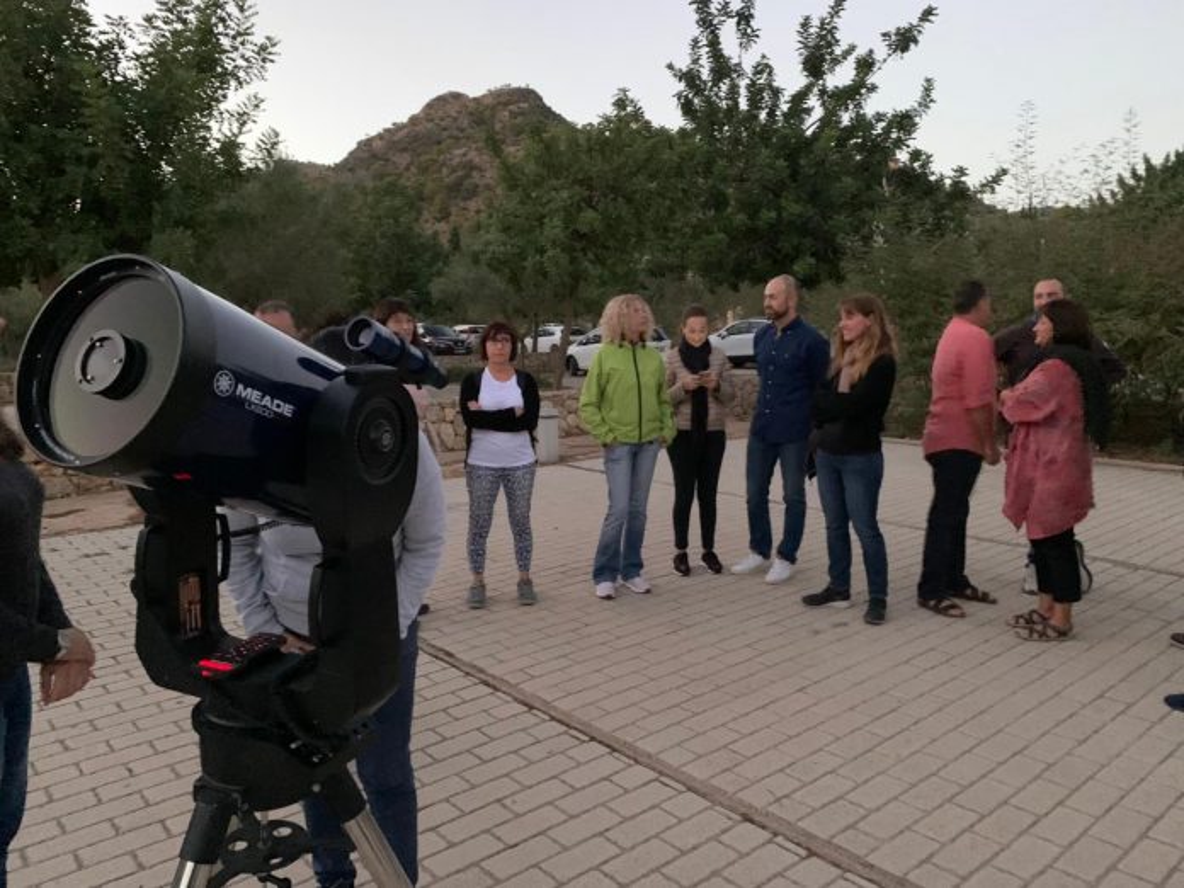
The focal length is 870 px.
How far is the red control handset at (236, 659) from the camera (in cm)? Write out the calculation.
Opposite edges: (201, 678), (279, 635)
Real size ~ 15.2 cm
Size in pixels = sqrt((279 - 201)**2 + (678 - 635)**2) = 89 px
Distance from the camera = focal length * real size / size in pixels = 870 * 15.2 / 89 = 148.6 cm
